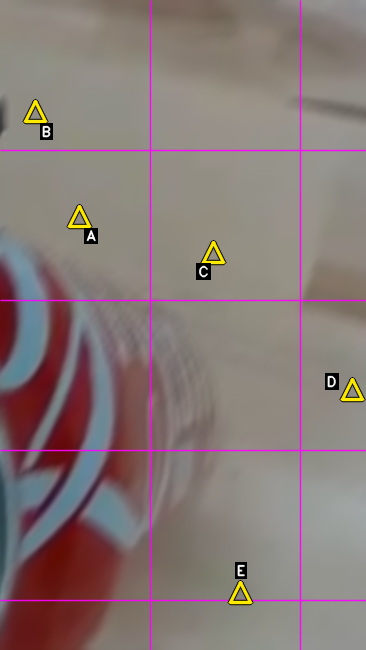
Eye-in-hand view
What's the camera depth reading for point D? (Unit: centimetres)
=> 18.2 cm
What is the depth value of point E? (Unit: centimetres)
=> 18.2 cm
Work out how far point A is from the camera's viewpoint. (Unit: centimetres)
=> 19.4 cm
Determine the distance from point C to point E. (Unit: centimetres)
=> 7.9 cm
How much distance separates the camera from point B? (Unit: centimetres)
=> 19.8 cm
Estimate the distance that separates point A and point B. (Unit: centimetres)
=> 2.9 cm
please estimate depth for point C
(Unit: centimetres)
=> 18.8 cm
